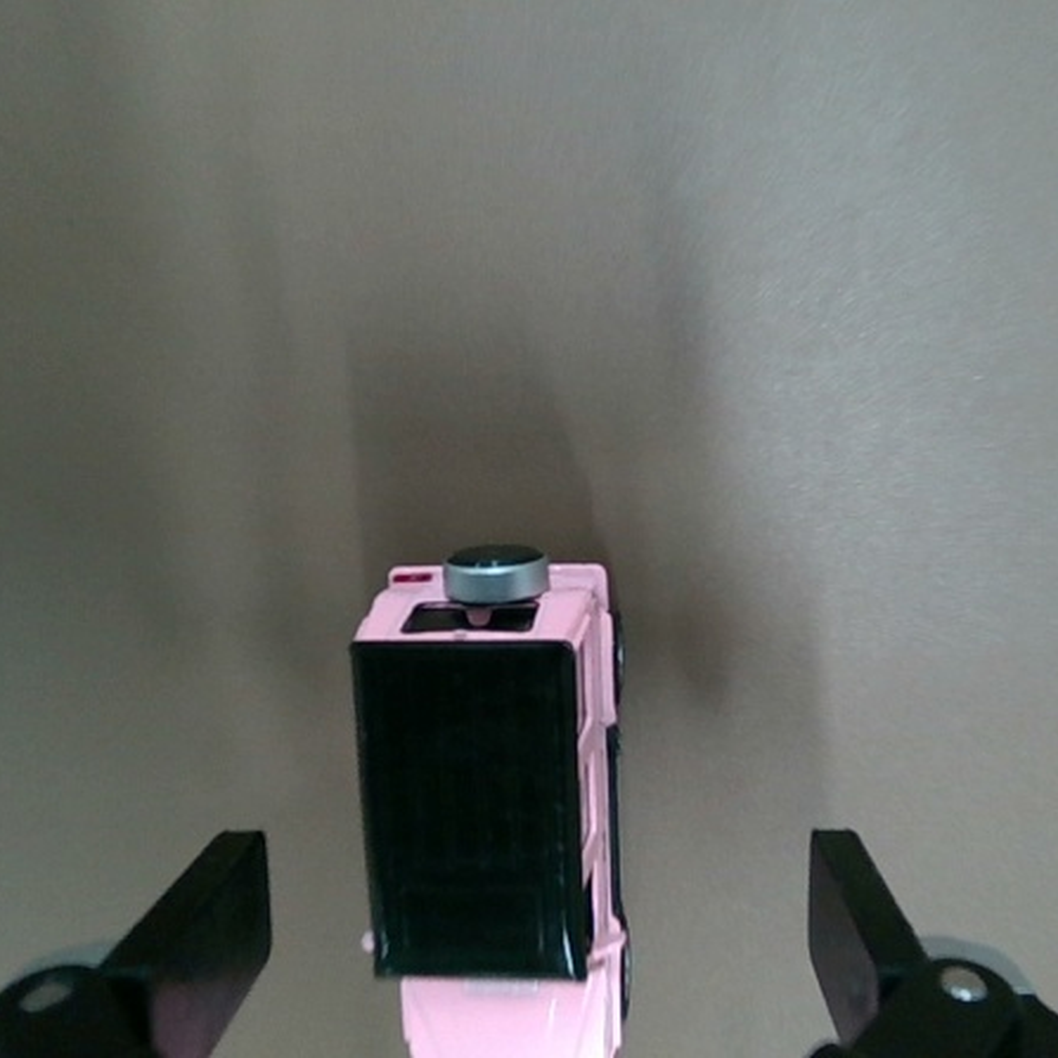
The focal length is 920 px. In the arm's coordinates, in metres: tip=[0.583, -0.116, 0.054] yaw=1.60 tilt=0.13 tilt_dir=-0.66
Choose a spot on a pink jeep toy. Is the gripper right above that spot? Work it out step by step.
Pink jeep toy: pixel (484, 656)
Going straight down, the gripper lands at: (542, 841)
Offset right in the image ≈ -0.010 m
Offset up in the image ≈ 0.034 m
Image right, in the arm's axes = (cos(yaw), sin(yaw)) = (cos(1.60), sin(1.60)) = (-0.029, 1.000)
Image up, in the arm's axes = (-sin(yaw), cos(yaw)) = (-1.000, -0.029)
Move = offset right × image right + offset up × image up = -0.010 × (-0.029, 1.000) + 0.034 × (-1.000, -0.029) = (-0.034, -0.011) m
Target = tip + move = (0.583, -0.116) + (-0.034, -0.011) = (0.549, -0.127) m
Length of the move = √((-0.034)² + (-0.011)²) = 0.036 m
Lined up (within 0.02 m)? 0.036 ≥ 0.02, so no
